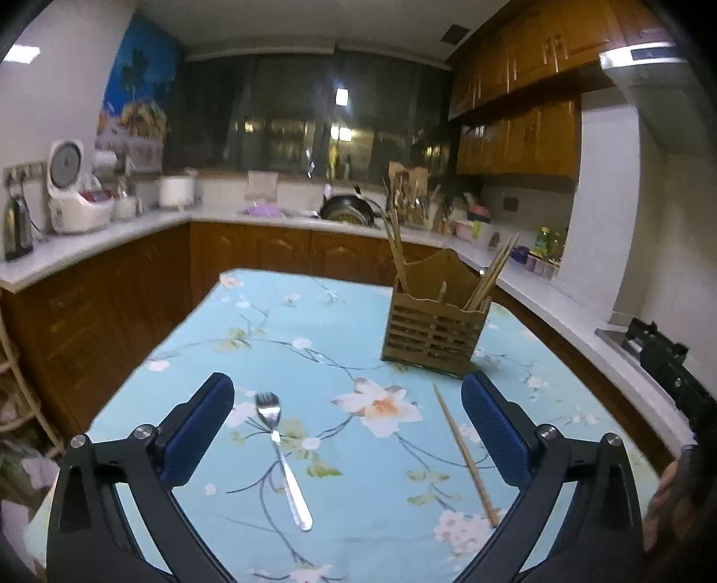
Compare the depth of point (361, 404) and point (436, 460). Which is farther? Answer: Point (361, 404) is further.
What's the distance to point (380, 187) from the camera position in cm? Answer: Estimated at 180cm.
80cm: is point (277, 157) farther than that from the camera? Answer: yes
Tell me the distance from the camera to point (431, 323). Give it in cm. Answer: Close to 39cm.
120cm: is point (261, 146) farther than that from the camera? Answer: yes
how far away is point (378, 80) from the camera in this shot
Give it in cm. Answer: Estimated at 169cm.
Report the point-to-point distance between point (380, 187) and point (378, 80). Give it in cm. Answer: Approximately 95cm.
Could you tell me how far apart point (261, 146) and point (361, 404) really are in cm? Answer: Roughly 209cm in a straight line.
